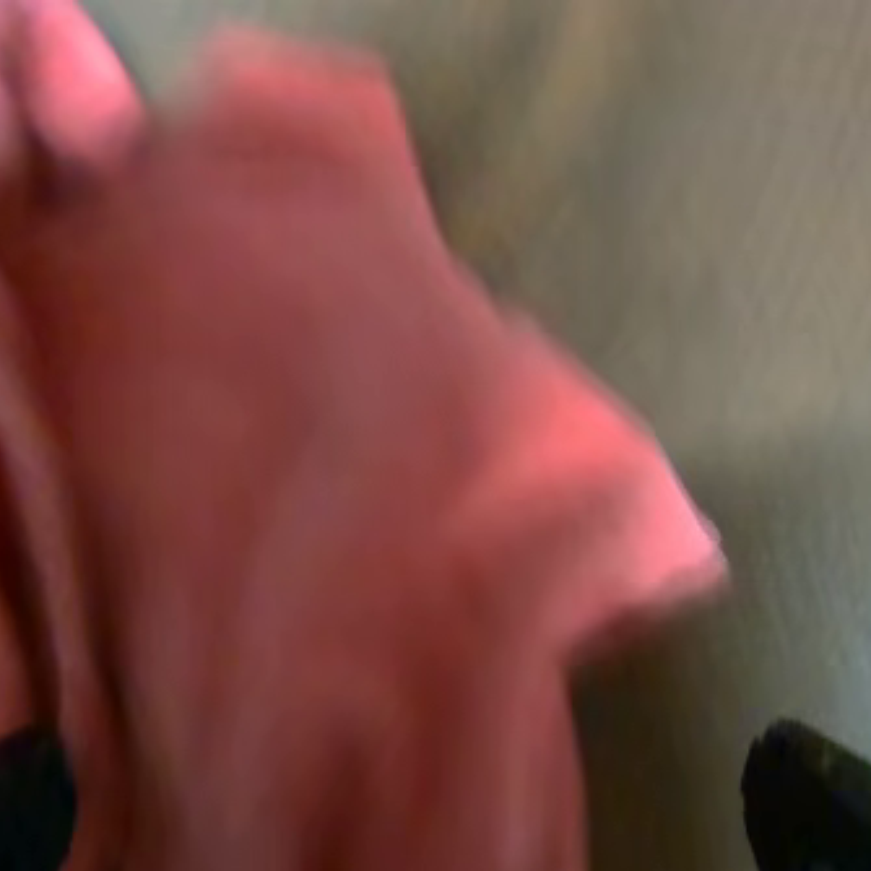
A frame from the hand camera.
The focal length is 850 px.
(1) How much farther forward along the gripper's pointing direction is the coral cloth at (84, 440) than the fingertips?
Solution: about 70 millimetres
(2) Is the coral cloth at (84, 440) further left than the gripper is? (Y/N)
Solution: Y
